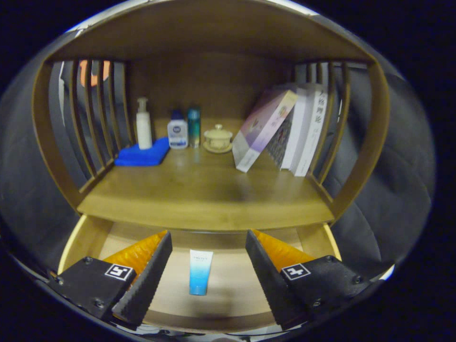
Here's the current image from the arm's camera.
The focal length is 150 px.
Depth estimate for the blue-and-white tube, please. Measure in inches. 9.1 inches
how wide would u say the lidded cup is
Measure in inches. 3.0 inches
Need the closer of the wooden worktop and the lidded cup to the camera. the wooden worktop
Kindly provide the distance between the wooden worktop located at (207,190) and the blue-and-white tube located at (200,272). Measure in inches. 7.5 inches
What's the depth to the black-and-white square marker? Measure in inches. 2.2 inches
